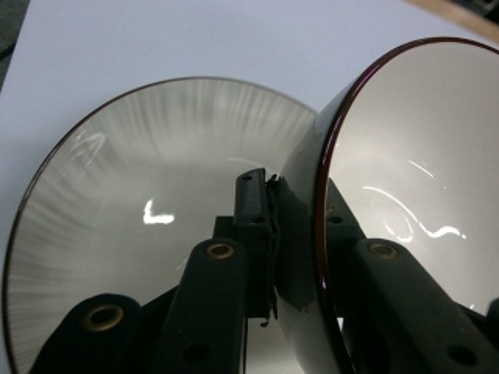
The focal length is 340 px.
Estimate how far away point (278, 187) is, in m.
0.100
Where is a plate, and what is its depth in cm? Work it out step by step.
Position in the image: (130, 178)
Edges: (10, 330), (238, 83)
Span in the image = sqrt((238 - 10)^2 + (330 - 83)^2) = 336 px
Actual span: about 14.1 cm
Depth = focal length * actual span / span in the image = 340 * 14.1 / 336 = 14.3 cm
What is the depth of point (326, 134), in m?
0.085
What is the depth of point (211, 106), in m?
0.174
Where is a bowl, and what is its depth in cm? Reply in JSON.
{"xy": [456, 156], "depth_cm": 16.3}
